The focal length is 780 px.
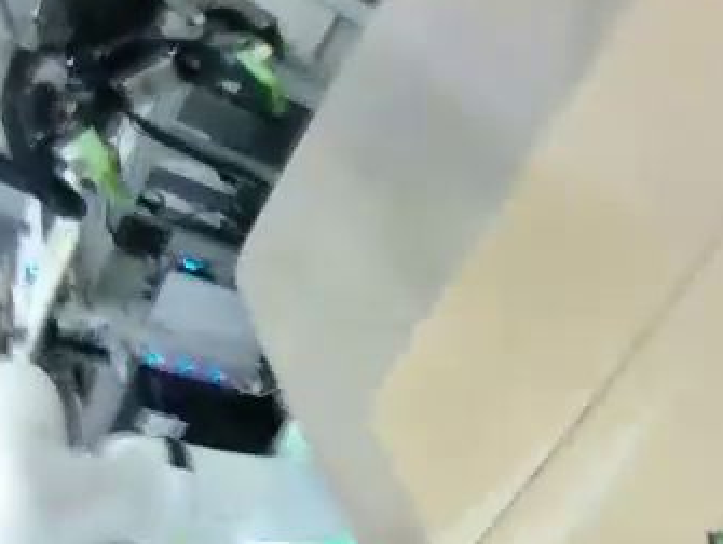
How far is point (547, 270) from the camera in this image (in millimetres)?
335

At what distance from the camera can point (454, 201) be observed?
0.576 metres

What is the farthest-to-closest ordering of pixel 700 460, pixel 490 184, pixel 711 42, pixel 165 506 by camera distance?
pixel 165 506, pixel 490 184, pixel 711 42, pixel 700 460

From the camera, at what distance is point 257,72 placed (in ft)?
1.343

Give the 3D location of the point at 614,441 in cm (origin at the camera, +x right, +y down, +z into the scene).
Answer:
(9.3, 6.3, 27.5)

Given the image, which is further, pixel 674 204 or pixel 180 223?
pixel 180 223

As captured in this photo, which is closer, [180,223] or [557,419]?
[557,419]

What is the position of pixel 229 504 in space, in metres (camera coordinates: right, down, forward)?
(-0.131, 0.222, 0.731)

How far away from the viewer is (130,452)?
69.4cm

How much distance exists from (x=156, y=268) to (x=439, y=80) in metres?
1.766

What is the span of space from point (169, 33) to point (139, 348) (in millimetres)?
2056

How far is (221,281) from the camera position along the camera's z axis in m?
2.330

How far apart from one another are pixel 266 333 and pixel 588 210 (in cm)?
47.9

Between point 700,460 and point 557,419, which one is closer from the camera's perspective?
point 700,460

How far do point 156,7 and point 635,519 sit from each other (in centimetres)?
37.6

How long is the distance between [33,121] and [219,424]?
1.859m

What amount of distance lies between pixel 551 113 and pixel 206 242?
1825 millimetres

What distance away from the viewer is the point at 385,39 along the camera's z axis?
2.471 feet

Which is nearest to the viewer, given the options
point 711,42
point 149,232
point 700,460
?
point 700,460

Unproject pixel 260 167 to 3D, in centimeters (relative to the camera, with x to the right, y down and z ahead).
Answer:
(-27.3, -28.0, 207.3)

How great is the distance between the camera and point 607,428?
28.0 centimetres

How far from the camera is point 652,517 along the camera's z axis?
0.821ft

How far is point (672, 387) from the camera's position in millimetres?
262
